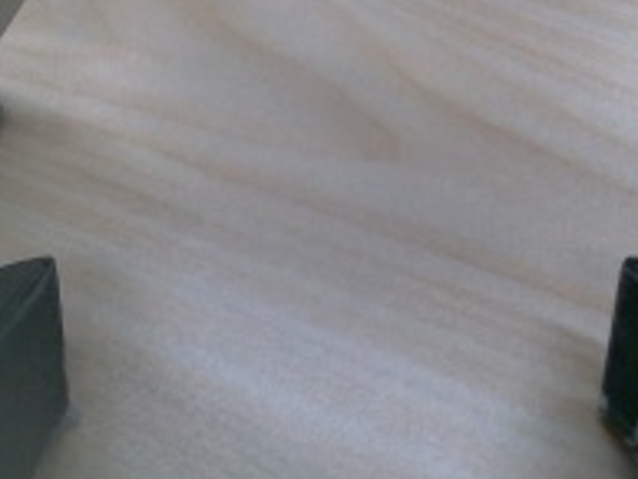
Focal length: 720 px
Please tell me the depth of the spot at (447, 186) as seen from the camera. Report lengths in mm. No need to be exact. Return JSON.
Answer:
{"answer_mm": 123}
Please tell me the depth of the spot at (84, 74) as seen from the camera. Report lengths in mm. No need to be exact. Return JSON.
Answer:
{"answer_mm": 131}
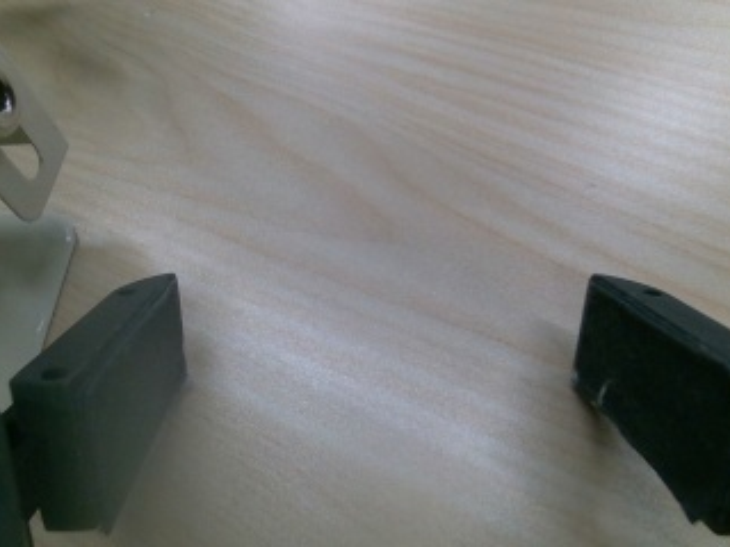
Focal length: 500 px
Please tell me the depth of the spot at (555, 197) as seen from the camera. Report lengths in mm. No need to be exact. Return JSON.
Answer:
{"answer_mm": 125}
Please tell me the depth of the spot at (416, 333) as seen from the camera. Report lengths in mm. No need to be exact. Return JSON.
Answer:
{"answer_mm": 106}
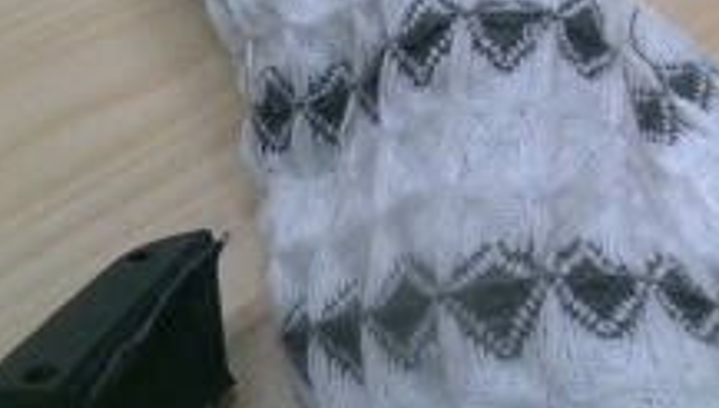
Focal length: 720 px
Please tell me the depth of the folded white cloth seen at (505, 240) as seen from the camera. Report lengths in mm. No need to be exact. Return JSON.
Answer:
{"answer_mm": 74}
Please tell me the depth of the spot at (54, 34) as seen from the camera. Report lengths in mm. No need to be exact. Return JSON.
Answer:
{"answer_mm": 142}
